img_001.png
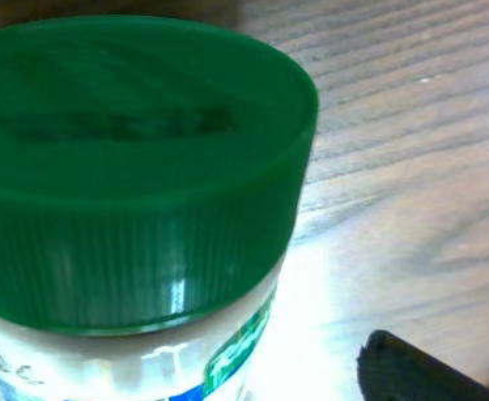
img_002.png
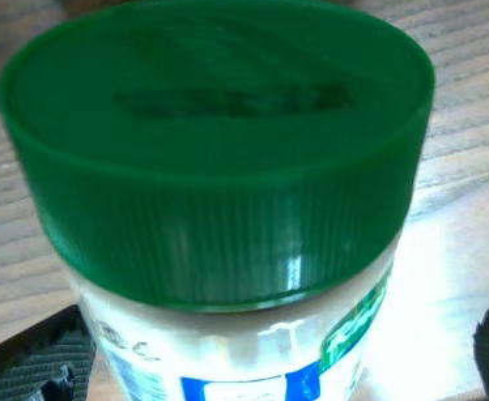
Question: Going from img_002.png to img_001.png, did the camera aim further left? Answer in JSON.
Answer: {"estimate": "no"}

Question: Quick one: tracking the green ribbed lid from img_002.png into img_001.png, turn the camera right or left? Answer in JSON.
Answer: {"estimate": "left"}

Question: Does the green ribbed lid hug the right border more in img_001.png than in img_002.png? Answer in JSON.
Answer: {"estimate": "no"}

